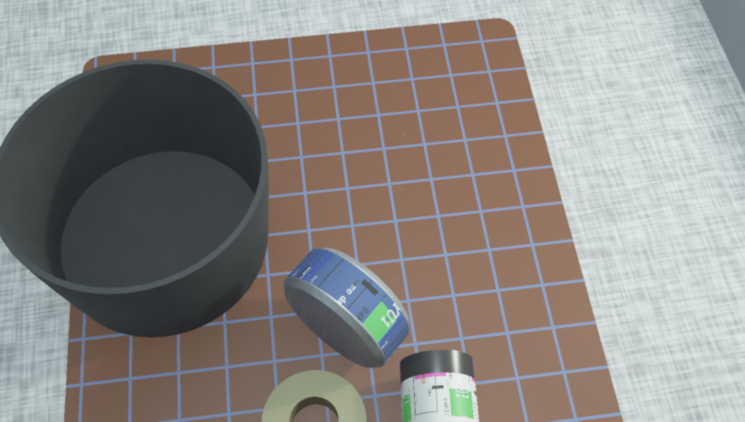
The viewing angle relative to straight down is 29°.
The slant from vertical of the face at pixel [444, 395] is 86°.
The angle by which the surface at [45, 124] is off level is 85°.
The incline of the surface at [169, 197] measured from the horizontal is 0°.
